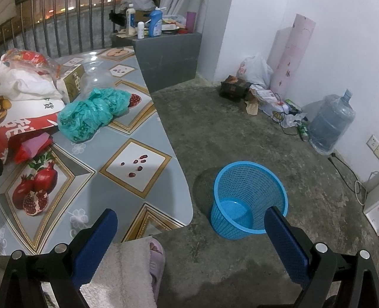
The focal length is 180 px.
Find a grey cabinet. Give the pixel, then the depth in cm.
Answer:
(168, 56), 107.5 cm

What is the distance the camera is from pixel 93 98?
23.0 centimetres

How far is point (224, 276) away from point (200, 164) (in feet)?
1.645

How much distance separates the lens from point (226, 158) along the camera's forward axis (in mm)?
894

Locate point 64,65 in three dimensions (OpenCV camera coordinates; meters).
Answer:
(-0.382, -0.276, 0.414)

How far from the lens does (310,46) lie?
3.200 feet

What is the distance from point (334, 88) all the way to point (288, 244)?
145.4 cm

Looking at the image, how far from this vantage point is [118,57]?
45.0 centimetres

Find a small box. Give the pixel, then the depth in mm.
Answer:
(72,83), 275 mm

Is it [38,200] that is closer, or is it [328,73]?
[38,200]

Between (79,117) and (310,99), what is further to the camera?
(310,99)

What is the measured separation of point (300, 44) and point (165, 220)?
142.8cm

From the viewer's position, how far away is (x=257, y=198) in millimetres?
659

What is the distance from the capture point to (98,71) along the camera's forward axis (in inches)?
10.76

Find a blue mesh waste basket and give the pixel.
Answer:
[247,198]

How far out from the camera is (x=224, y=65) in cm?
129.1

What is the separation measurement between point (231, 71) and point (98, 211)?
1.479m

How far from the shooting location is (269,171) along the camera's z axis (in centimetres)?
58.3

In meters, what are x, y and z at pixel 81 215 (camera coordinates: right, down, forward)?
(-0.116, 0.065, 0.163)

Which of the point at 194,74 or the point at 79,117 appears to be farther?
the point at 194,74

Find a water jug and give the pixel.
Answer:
(330, 125)
